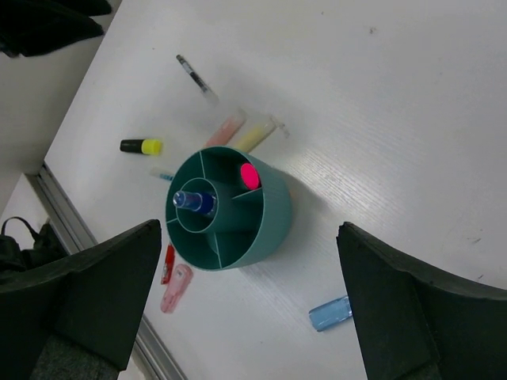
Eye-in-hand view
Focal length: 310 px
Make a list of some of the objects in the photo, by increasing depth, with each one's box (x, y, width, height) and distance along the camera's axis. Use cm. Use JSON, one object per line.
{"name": "pink marker", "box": [240, 163, 21, 27], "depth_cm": 32.5}
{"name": "blue marker", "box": [173, 190, 43, 28], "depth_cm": 32.7}
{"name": "teal round pen holder", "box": [166, 146, 126, 125], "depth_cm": 39.3}
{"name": "yellow highlighter", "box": [233, 116, 44, 37], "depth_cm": 45.2}
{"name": "pale pink tube", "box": [204, 108, 42, 39], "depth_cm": 48.0}
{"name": "pink marker", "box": [161, 264, 32, 50], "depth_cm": 48.2}
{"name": "red pen", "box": [161, 243, 14, 42], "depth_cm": 50.8}
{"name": "black pen", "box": [176, 55, 42, 49], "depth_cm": 52.2}
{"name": "yellow highlighter", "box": [120, 139, 42, 16], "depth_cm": 55.4}

